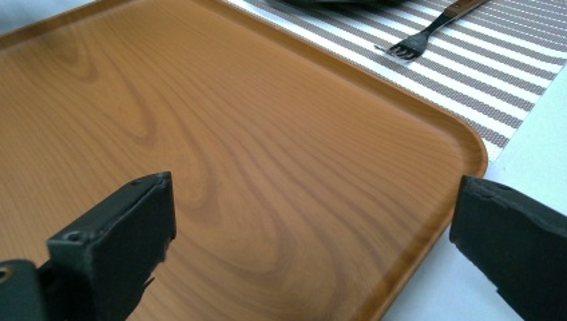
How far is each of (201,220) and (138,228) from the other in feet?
0.301

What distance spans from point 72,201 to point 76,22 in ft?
0.748

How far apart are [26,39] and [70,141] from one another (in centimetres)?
16.2

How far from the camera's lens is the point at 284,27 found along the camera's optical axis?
0.280 meters

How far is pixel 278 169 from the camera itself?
6.95 inches

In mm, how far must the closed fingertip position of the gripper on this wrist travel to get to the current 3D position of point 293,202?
53

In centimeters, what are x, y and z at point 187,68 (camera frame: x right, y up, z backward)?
(-8.0, 7.6, -24.3)

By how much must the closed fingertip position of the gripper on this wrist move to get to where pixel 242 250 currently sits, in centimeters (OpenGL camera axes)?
(-2.9, -3.9, -3.5)

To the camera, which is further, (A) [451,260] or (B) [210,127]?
(B) [210,127]

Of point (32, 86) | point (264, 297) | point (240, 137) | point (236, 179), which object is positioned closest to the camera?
point (264, 297)

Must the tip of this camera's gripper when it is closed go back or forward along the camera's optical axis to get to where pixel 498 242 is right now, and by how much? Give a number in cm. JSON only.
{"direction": "back", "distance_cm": 3.9}

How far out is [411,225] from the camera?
0.495 feet

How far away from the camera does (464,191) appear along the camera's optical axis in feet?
0.270

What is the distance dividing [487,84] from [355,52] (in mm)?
105

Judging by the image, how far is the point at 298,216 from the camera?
0.157 meters

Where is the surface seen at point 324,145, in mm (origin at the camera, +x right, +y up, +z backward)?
(26, 10, -186)

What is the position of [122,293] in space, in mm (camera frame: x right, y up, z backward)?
(-35, -29, -63)

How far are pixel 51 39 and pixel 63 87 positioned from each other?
8.6cm

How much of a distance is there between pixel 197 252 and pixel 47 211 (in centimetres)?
9.6

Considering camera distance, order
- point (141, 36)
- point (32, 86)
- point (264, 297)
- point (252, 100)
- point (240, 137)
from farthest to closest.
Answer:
point (141, 36) > point (32, 86) > point (252, 100) > point (240, 137) > point (264, 297)

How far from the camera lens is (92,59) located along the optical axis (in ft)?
0.845

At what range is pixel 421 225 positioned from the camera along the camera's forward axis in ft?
0.494

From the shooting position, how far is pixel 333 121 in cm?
19.8

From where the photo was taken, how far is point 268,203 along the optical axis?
16.3 centimetres

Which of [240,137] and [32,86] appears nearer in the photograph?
[240,137]

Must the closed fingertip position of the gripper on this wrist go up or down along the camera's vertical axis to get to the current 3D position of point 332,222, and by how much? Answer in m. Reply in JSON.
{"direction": "down", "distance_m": 0.027}

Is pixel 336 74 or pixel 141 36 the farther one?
pixel 141 36
